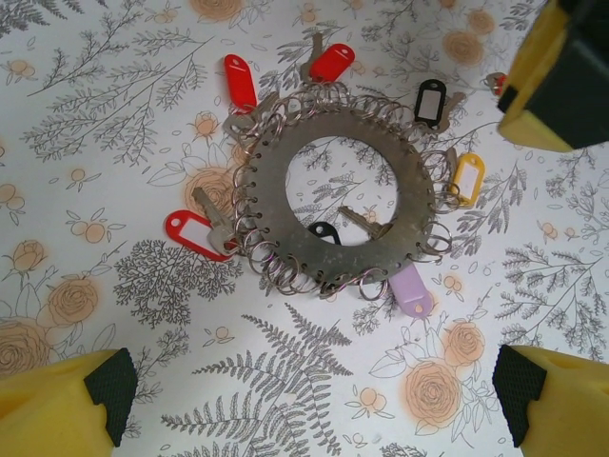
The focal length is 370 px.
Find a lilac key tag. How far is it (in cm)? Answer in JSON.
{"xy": [413, 297], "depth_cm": 24.5}
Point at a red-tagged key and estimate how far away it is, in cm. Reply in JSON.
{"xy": [335, 61], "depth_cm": 29.4}
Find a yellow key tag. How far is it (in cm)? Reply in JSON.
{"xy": [470, 170], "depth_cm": 29.2}
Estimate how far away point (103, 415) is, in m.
0.081
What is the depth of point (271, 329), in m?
0.234
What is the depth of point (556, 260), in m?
0.284
